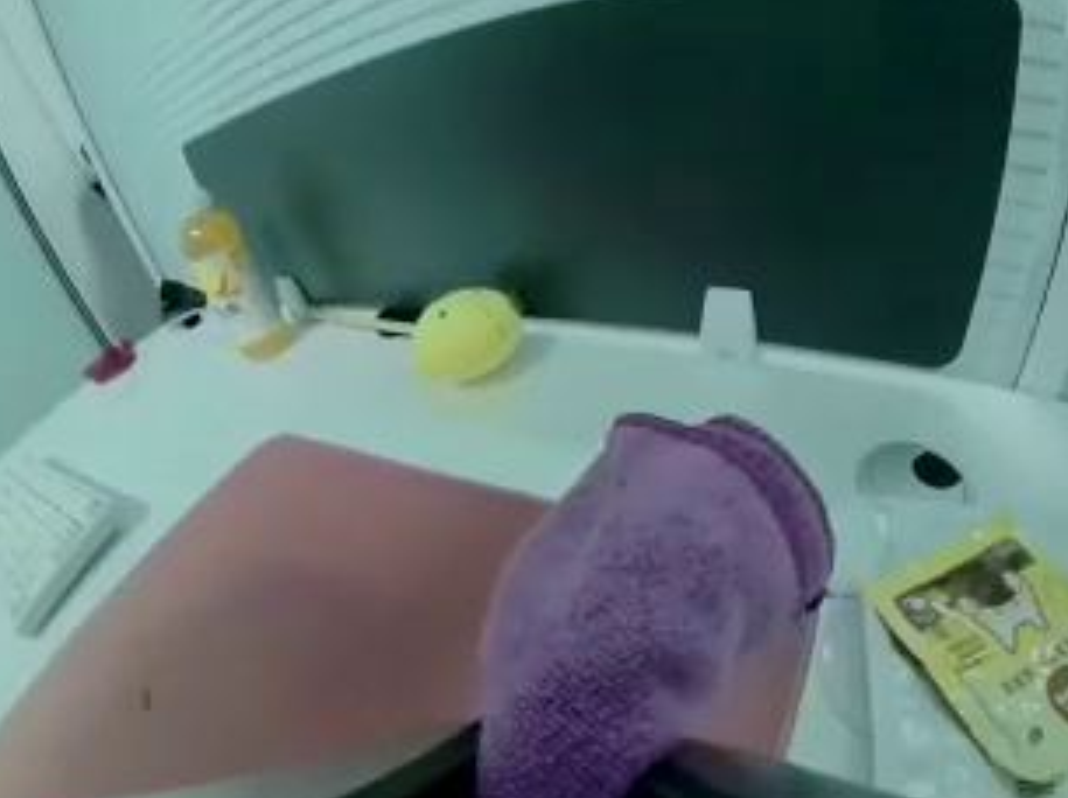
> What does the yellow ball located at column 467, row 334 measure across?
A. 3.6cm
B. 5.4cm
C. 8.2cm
C. 8.2cm
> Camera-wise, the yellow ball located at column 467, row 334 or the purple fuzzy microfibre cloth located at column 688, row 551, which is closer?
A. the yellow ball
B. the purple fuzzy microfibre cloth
B. the purple fuzzy microfibre cloth
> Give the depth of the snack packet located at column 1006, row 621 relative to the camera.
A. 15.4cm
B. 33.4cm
A. 15.4cm
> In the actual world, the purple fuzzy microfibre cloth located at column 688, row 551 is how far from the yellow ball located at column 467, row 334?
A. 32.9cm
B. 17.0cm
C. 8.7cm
A. 32.9cm
